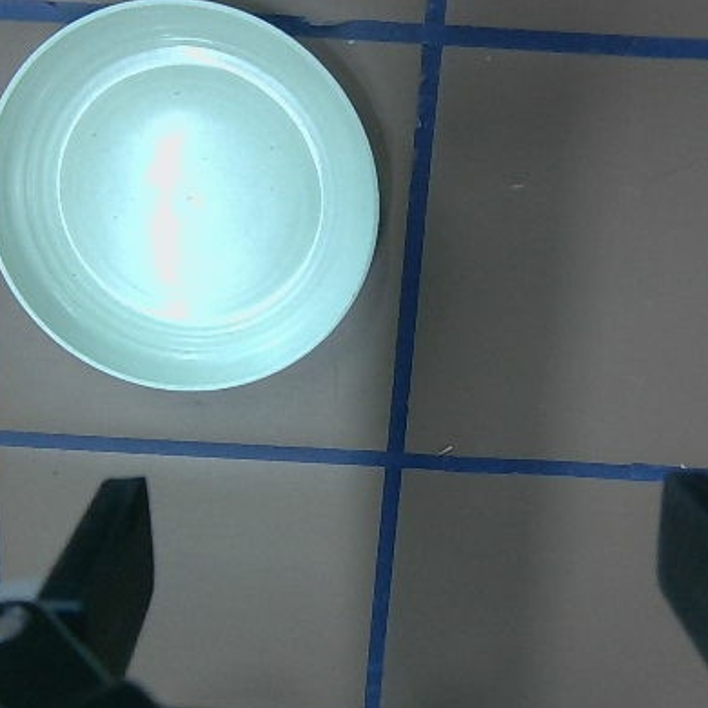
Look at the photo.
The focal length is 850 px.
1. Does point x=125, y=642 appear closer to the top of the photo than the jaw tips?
no
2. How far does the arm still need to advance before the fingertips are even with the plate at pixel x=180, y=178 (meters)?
0.283 m
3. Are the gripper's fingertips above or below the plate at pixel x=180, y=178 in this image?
below
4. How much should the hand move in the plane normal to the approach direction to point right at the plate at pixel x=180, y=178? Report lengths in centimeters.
10.0 cm left, then 3.5 cm up
